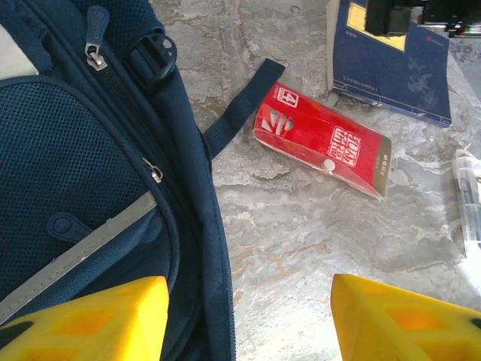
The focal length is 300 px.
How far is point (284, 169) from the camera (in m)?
0.29
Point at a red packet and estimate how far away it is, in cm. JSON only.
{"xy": [293, 124], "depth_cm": 30.0}
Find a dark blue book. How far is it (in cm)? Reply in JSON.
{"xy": [396, 73], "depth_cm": 36.9}
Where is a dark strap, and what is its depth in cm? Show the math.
Location: (248, 101)
Opposite edges: (232, 99), (250, 114)
Size in the image = √((250 − 232)² + (114 − 99)²) = 23 px
Physical size ≈ 2.3 cm
Distance from the camera = focal length × physical size ÷ size in the image = 300 × 2.3 ÷ 23 = 30.0 cm
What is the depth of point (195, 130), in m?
0.19
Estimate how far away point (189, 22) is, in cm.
29.7
